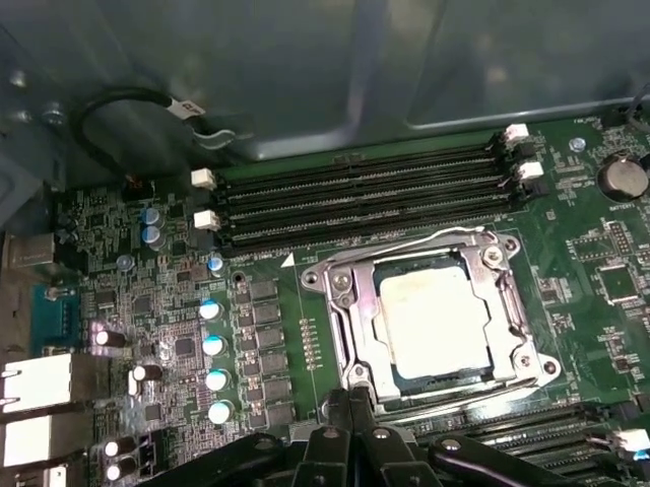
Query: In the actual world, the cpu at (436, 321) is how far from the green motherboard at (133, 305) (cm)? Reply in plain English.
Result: The cpu at (436, 321) and the green motherboard at (133, 305) are 13.3 centimetres apart.
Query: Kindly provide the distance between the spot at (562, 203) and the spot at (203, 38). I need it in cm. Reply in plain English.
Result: The direct distance between the spot at (562, 203) and the spot at (203, 38) works out to 17.8 centimetres.
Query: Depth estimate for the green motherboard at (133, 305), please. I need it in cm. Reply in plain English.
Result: The green motherboard at (133, 305) appears at a camera distance of 17.8 centimetres.
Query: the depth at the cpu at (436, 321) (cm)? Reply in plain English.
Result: The estimated depth of the cpu at (436, 321) from the camera is 17.1 centimetres.
